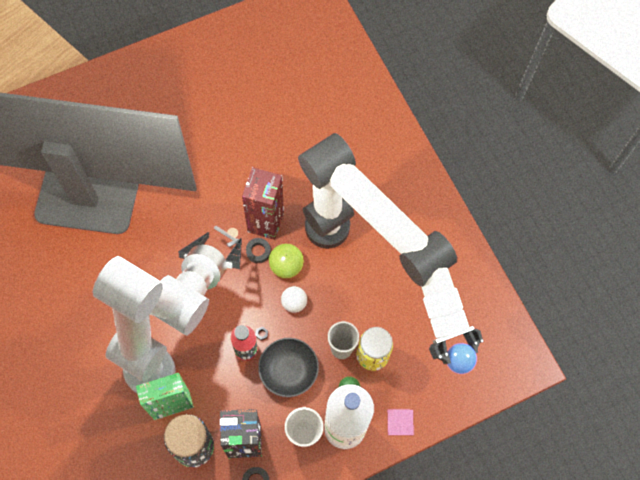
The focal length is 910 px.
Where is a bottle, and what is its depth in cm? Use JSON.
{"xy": [348, 416], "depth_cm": 167.0}
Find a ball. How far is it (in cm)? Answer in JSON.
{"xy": [462, 358], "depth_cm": 175.1}
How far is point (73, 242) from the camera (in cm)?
206.8
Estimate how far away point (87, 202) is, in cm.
206.5
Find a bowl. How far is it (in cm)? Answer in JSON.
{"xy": [288, 367], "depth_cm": 197.1}
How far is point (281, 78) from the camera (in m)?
2.229
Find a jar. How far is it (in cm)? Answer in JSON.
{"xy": [189, 440], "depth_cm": 176.9}
